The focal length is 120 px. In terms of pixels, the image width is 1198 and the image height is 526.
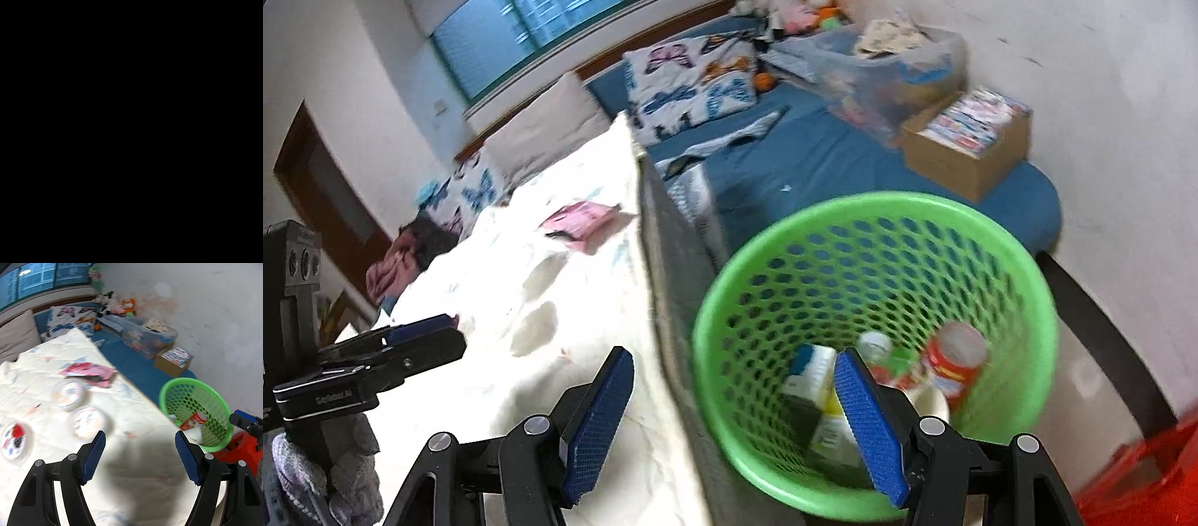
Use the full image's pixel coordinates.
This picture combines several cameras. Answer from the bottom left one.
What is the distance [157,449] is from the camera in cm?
20.1

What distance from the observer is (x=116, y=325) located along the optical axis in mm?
1144

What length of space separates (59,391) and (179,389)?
37.5cm

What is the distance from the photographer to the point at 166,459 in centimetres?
18.9

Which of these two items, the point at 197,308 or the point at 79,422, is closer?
the point at 79,422

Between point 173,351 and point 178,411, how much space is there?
2.004 ft

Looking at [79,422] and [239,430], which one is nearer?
[79,422]

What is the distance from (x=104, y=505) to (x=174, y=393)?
0.400 metres

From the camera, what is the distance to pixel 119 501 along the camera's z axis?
13.4 cm

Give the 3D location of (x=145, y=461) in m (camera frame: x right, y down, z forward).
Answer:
(0.023, 0.111, 0.183)

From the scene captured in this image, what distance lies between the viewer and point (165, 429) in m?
0.229

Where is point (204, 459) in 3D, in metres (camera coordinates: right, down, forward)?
(0.049, 0.044, 0.065)

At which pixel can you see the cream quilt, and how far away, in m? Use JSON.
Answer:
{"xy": [38, 388], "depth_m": 0.255}

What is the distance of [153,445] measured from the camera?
206 millimetres

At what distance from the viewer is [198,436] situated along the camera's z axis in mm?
368

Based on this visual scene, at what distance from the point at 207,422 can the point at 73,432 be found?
0.465 m

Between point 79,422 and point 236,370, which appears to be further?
point 236,370

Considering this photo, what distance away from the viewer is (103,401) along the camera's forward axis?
255 millimetres
